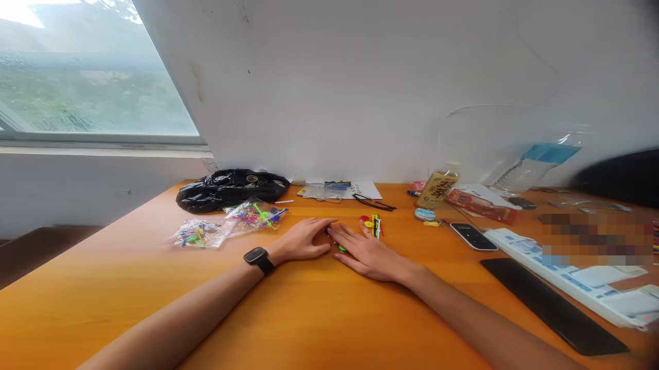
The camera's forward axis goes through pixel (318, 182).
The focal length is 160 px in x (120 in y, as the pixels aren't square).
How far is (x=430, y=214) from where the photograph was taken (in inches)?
18.36

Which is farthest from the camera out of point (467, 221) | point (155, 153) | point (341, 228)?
point (155, 153)

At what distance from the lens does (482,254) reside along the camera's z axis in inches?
14.65

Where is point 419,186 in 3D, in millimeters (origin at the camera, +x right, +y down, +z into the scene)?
(392, 19, 632)

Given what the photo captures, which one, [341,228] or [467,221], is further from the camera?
[467,221]

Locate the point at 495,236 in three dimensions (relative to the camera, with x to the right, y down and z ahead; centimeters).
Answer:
(43.5, 17.5, 39.8)

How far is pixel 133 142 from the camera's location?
26.73 inches

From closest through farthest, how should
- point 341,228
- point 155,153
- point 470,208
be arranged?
1. point 341,228
2. point 470,208
3. point 155,153

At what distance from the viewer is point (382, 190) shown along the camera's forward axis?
0.618m

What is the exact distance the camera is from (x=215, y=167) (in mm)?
631

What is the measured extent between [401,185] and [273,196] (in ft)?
1.603

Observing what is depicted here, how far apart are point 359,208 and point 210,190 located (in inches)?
18.46

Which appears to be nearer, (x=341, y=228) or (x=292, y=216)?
(x=341, y=228)

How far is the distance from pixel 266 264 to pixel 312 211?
233 millimetres

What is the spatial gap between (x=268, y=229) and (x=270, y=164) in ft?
1.116

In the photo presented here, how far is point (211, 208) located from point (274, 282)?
0.338 meters

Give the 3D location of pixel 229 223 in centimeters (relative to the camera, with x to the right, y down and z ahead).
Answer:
(-23.8, 14.3, 43.4)

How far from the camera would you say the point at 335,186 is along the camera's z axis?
61.2 centimetres

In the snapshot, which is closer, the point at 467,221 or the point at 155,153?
the point at 467,221

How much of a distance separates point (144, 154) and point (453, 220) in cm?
115.5

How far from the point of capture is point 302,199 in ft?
1.819

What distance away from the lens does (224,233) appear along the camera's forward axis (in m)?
0.407

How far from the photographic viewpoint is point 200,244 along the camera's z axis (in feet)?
1.244
